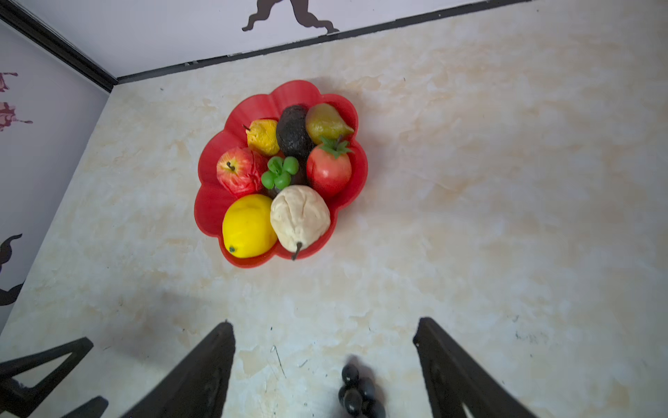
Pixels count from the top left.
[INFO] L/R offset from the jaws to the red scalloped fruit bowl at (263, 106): 3.9 in left
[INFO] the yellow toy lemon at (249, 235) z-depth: 10.4 in
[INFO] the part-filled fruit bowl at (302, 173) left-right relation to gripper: left
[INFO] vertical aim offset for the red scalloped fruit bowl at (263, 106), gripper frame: 1.9 in up
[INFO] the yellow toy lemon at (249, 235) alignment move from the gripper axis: 3.5 in left; 2.5 in down
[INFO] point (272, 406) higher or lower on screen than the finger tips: lower
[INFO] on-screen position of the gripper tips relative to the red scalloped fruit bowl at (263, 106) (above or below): below
